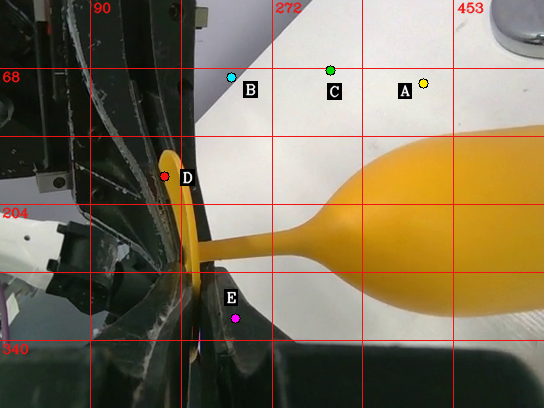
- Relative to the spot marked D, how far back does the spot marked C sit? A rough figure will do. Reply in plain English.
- Along the optical axis, the spot marked C is offset behind the spot marked D by 424 mm.
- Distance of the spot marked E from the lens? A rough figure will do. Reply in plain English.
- As far as I can tell, the spot marked E is 92 mm from the camera.
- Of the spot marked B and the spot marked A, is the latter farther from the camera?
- No
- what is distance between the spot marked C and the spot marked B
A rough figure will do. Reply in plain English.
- The spot marked B lies at a distance from the spot marked C of about 233 mm.
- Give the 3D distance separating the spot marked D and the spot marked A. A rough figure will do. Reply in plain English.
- From the spot marked D to the spot marked A it is 393 mm.
